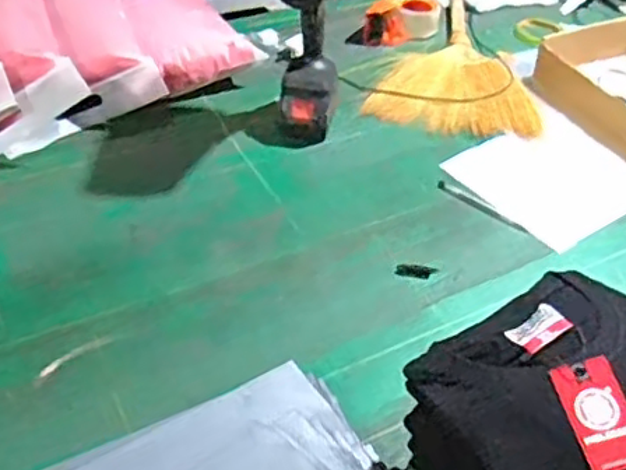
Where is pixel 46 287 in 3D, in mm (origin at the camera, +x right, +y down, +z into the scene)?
(-293, 57, 874)

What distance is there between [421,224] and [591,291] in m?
0.279

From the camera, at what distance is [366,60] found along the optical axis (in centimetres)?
125.5

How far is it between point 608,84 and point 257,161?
21.31 inches

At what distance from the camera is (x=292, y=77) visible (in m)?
1.060

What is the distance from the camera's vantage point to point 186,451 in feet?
2.297

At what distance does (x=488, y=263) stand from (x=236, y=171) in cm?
35.3

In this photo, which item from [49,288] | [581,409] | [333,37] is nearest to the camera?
[581,409]

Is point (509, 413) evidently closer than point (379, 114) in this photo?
Yes

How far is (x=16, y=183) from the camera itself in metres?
0.986

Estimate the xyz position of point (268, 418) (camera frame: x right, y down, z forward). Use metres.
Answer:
(-0.040, 0.168, 0.719)

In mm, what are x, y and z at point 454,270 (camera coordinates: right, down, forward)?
(166, 41, 901)

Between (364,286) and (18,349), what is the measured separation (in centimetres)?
36.8

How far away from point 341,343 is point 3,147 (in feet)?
1.737

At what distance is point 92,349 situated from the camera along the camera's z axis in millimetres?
811

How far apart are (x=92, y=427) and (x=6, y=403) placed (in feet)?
0.289

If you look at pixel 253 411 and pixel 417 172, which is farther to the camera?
pixel 417 172

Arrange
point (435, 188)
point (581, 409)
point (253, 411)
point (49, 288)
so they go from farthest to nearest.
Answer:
1. point (435, 188)
2. point (49, 288)
3. point (253, 411)
4. point (581, 409)

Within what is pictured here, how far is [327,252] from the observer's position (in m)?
0.924

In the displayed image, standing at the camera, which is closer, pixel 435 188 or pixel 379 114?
pixel 435 188

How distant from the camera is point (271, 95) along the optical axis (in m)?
1.136

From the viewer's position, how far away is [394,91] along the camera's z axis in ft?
3.873

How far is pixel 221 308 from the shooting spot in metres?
0.857
